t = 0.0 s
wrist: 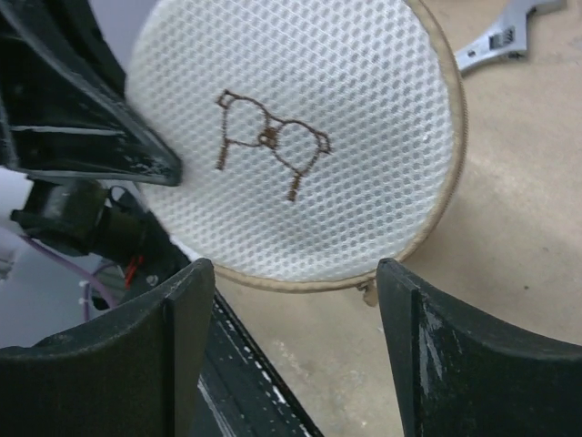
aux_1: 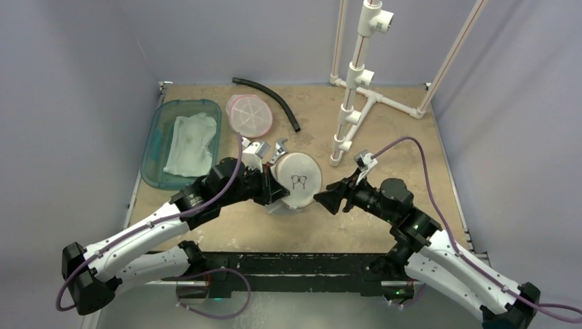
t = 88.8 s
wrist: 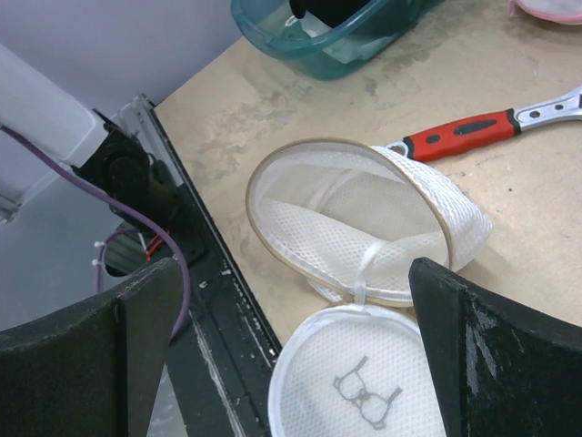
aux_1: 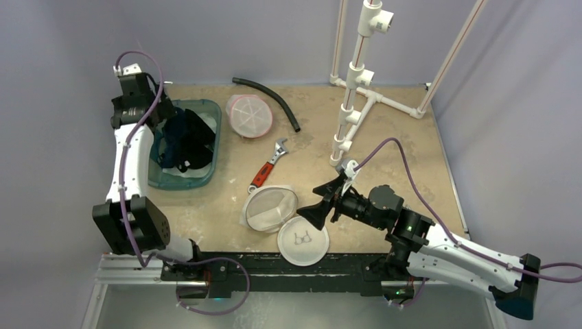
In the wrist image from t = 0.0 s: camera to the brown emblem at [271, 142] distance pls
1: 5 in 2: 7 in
2
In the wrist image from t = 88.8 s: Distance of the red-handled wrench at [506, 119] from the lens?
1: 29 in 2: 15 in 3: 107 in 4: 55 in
2
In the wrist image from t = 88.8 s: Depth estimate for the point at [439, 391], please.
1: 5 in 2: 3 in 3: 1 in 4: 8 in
1
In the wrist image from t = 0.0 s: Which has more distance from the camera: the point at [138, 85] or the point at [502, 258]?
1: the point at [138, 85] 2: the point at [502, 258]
2
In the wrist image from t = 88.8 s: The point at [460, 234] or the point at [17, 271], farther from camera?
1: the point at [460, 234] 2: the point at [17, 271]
2
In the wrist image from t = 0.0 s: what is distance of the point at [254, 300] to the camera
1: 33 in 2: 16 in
2
